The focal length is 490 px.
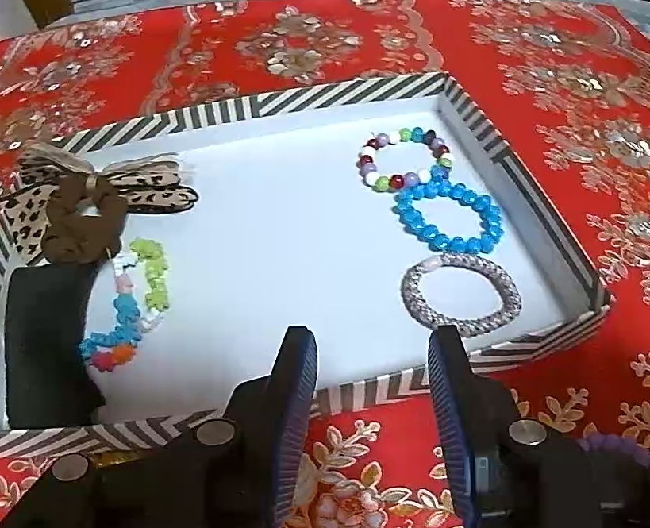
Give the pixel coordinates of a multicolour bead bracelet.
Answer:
[405,159]

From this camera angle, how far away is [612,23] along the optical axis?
1.636ft

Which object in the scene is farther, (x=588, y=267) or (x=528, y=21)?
(x=528, y=21)

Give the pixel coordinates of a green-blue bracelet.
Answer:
(132,300)

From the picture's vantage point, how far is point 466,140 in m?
0.33

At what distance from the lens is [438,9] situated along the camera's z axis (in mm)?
510

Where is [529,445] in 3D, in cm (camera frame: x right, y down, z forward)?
(3.3, 3.1, 7.3)

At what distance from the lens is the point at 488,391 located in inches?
3.60

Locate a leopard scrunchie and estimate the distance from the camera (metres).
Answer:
(81, 204), 0.294 metres

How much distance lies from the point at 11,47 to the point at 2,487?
22.63 inches

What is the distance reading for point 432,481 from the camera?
200 millimetres

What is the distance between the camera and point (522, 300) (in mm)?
254

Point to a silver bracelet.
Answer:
(460, 294)

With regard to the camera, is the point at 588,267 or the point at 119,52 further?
the point at 119,52

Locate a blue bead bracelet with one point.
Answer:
(447, 221)

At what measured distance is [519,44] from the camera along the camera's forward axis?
453 millimetres

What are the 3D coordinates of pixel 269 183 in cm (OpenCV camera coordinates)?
(-3.8, -5.4, 32.3)

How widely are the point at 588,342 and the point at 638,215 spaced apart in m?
0.12

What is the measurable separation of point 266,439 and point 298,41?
0.46 m

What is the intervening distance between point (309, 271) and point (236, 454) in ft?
0.65

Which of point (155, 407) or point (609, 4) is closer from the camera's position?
point (155, 407)

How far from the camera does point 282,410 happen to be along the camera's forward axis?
91 mm
